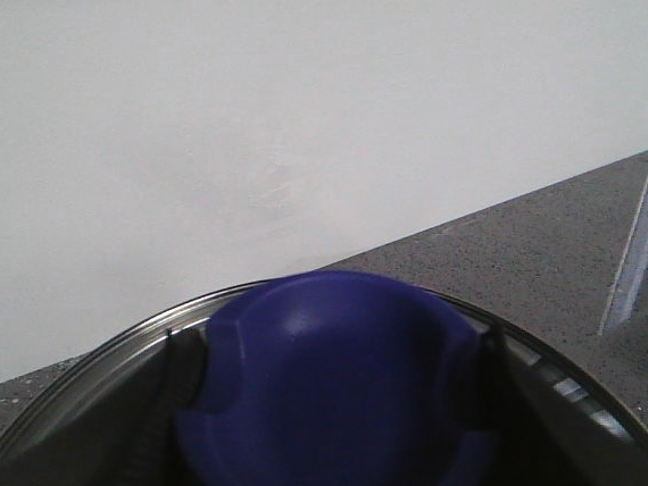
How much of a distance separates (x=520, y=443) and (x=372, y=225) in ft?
1.250

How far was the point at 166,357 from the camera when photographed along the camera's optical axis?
0.322ft

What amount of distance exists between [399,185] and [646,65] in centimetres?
32.5

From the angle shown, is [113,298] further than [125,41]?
Yes

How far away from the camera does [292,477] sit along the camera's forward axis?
0.342ft

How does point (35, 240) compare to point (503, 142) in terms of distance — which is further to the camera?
point (503, 142)

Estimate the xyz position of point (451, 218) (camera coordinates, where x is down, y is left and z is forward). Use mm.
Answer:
(-23, -121, 526)

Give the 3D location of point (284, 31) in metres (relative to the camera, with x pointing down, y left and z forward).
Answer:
(-0.133, 0.025, 0.348)

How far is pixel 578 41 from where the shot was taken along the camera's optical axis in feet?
1.634

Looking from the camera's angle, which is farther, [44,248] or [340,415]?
[44,248]

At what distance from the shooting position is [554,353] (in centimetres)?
17.8

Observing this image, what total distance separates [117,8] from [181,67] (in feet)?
0.149

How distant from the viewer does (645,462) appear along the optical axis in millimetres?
72

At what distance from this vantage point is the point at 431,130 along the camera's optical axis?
0.456 meters

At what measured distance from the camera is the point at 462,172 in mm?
502

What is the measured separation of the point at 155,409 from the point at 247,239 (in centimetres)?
32.5

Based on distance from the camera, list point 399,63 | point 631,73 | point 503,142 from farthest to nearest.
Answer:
point 631,73
point 503,142
point 399,63

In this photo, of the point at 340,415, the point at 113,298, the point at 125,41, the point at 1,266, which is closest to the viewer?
the point at 340,415

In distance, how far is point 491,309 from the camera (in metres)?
0.420

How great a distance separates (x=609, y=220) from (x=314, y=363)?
1.592 feet

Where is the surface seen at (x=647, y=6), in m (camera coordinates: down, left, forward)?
(-0.228, -0.312, 0.526)

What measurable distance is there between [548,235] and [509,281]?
85 millimetres

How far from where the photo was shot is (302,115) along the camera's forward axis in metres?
0.385
